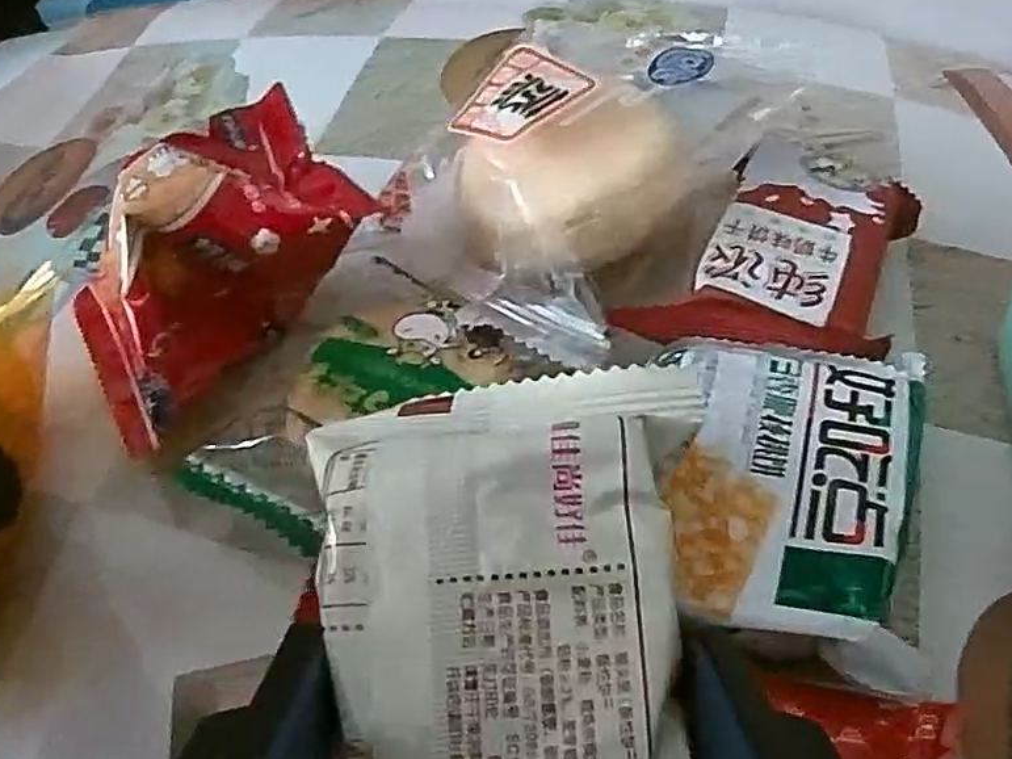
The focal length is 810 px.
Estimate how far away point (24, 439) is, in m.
0.17
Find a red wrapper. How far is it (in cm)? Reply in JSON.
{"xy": [227, 222], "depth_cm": 15.9}
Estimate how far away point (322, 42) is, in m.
0.28
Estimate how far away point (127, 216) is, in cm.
15.7
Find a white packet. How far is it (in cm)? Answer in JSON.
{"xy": [498, 607], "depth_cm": 10.9}
